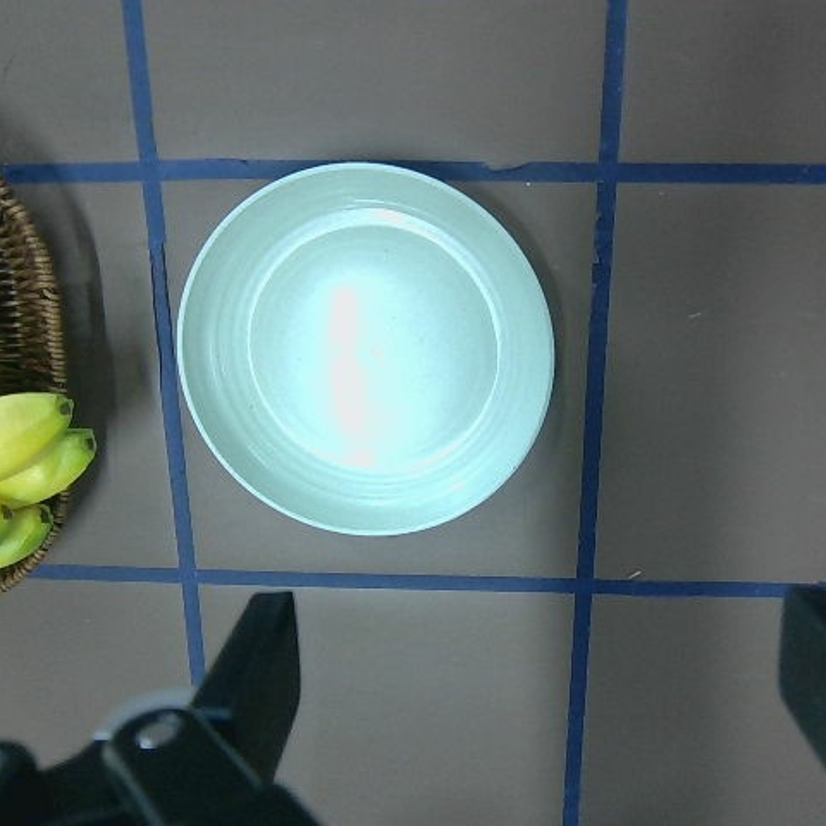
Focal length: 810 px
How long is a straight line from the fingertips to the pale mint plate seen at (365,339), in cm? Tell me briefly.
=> Estimated at 29.5 cm.
